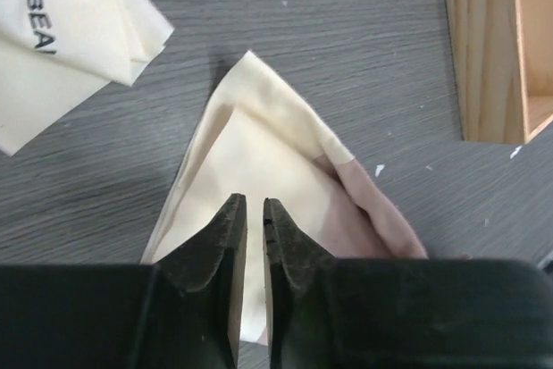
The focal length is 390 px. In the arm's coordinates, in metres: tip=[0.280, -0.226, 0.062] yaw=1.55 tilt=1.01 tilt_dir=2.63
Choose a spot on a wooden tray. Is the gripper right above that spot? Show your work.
Wooden tray: at (544, 24)
Spot straight below the gripper: (196, 192)
Error right in the image ≈ 0.334 m
Error up in the image ≈ 0.132 m
Image right, in the arm's axes = (cos(yaw), sin(yaw)) = (cos(1.55), sin(1.55)) = (0.021, 1.000)
Image up, in the arm's axes = (-sin(yaw), cos(yaw)) = (-1.000, 0.021)
Move = error right × image right + error up × image up = 0.334 × (0.021, 1.000) + 0.132 × (-1.000, 0.021) = (-0.125, 0.337) m
Target = tip + move = (0.280, -0.226) + (-0.125, 0.337) = (0.155, 0.111) m
Length of the move = √((-0.125)² + 0.337²) = 0.359 m
Lined up (within 0.02 m)? 0.359 ≥ 0.02, so no
